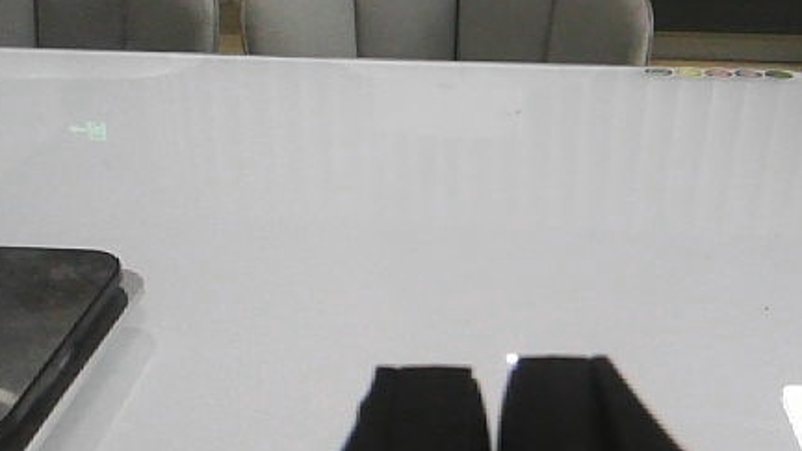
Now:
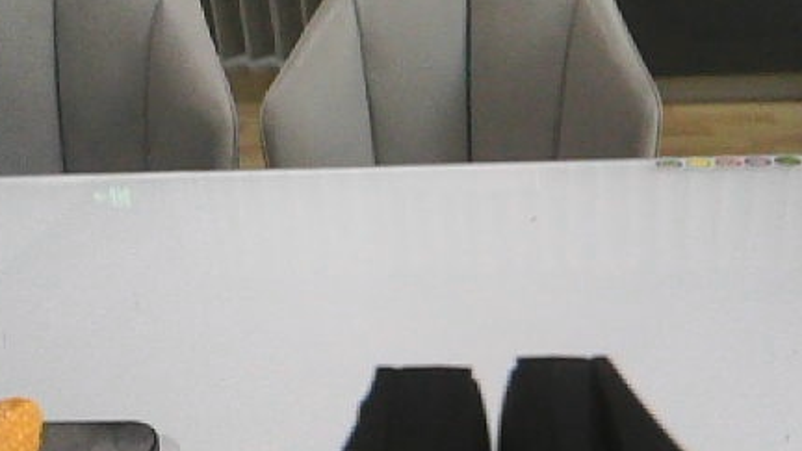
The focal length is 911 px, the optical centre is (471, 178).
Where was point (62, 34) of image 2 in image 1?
out of view
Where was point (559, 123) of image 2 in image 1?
[549, 36]
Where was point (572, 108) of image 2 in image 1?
[563, 20]
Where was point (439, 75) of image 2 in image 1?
out of view
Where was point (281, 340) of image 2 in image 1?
[253, 201]
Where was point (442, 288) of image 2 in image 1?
[421, 165]
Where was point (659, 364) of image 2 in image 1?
[639, 241]
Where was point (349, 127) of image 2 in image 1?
[334, 27]
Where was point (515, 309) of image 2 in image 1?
[494, 186]
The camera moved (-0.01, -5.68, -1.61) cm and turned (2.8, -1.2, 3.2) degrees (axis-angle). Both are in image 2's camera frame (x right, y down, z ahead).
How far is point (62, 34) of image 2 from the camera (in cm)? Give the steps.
Same point in image 1: out of view, so can't triangulate
Estimated depth ≈ 119.1 cm
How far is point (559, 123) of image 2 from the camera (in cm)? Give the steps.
Same point in image 1: (549, 36)
Lens distortion: small
With the camera's turn undone = (549, 36) rotated by (-2.8, 1.2, -3.2) degrees = (561, 76)
Parallax in y = 76 - 123 = -47 px
Pixels from centre = 76 - 178 = -102 px
Depth = (focal length · move down - pixels from centre · move ahead) / parallax = (911 · (-5.68) - (-102) · (-1.61)) / (-47) = (-5174.48 - 164.22) / (-47) = -5338.7 / (-47) = 113.6 cm
